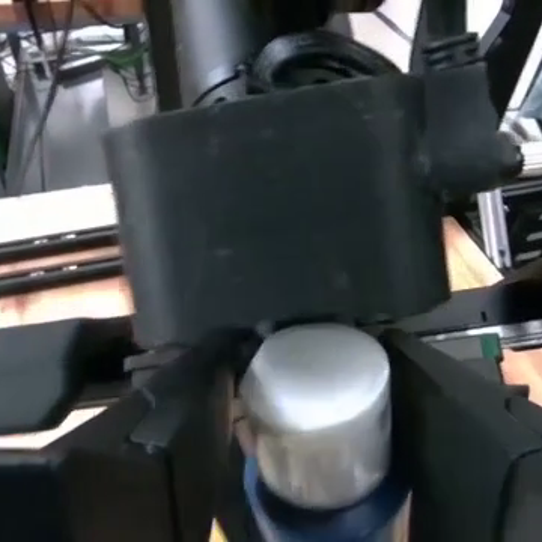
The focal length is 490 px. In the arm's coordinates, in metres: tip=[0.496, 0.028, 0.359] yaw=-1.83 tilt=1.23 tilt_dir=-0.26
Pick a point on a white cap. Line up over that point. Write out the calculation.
White cap: at (316, 410)
Spot straight below the gripper: (311, 360)
Error right in the image ≈ -0.002 m
Error up in the image ≈ -0.025 m
Image right, in the arm's axes = (cos(yaw), sin(yaw)) = (cos(-1.83), sin(-1.83)) = (-0.256, -0.967)
Image up, in the arm's axes = (-sin(yaw), cos(yaw)) = (0.967, -0.256)
Move = error right × image right + error up × image up = -0.002 × (-0.256, -0.967) + (-0.025) × (0.967, -0.256) = (-0.024, 0.008) m
Target = tip + move = (0.496, 0.028) + (-0.024, 0.008) = (0.472, 0.036) m
Length of the move = √((-0.024)² + 0.008²) = 0.025 m
Lined up before moving (within 0.02 m)? 0.025 ≥ 0.02, so no
